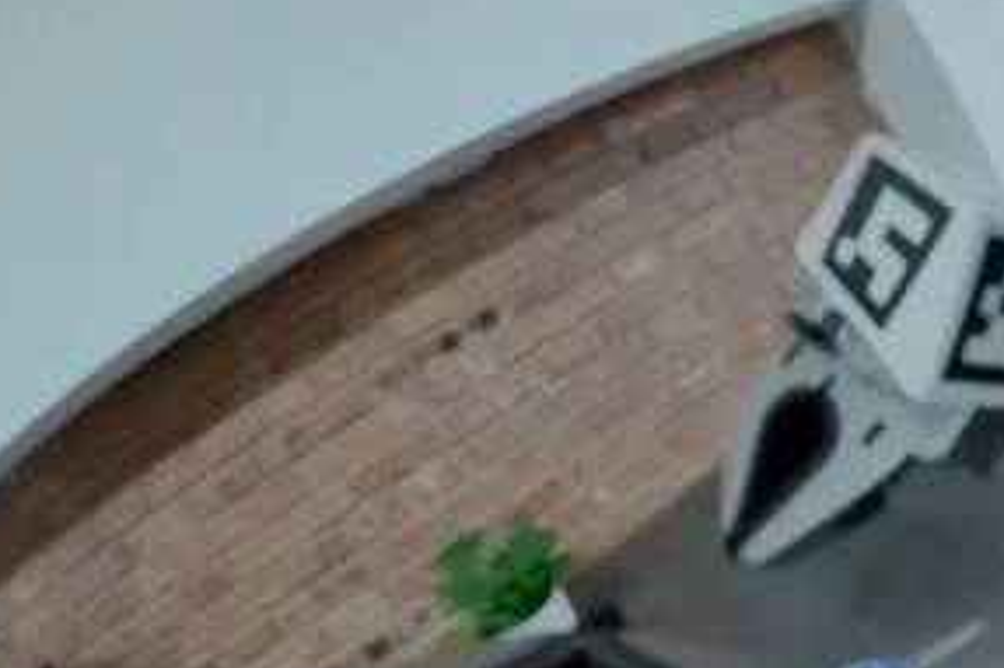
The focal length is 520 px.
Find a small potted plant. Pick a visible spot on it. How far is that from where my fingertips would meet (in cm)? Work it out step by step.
Where the fingertips would meet: at (613, 619), depth: about 11.0 cm
Small potted plant: at (505, 589), depth: about 61.2 cm
Forward = object depth - fingertip depth = 61.2 - 11.0 = 50.2 cm
Right of the fingertips: about -9.5 cm
Down from the fingertips: about 20.5 cm
Distance = sqrt(forward^2 + right^2 + down^2) = sqrt(50.2^2 + (-9.5)^2 + 20.5^2) = 55.1 cm
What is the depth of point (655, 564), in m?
0.756
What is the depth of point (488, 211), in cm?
83.1
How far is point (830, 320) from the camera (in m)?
0.205
